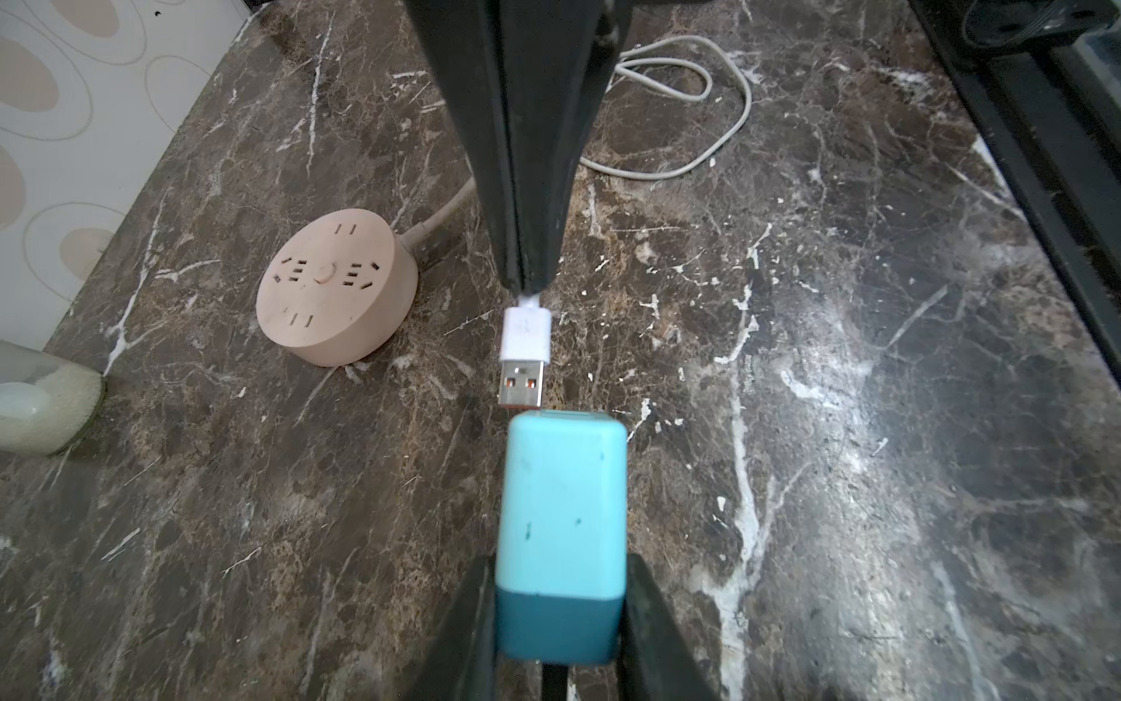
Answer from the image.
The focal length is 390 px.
Say which is more distant from the camera: the pink socket disc at <336, 284> or the teal plug adapter at <561, 504>. -> the pink socket disc
More than 20 centimeters wide: is that true of the pink socket disc at <336, 284>? -> nope
The teal plug adapter at <561, 504> and the pink socket disc at <336, 284>: distance? Use cm. -> 22.9 centimeters
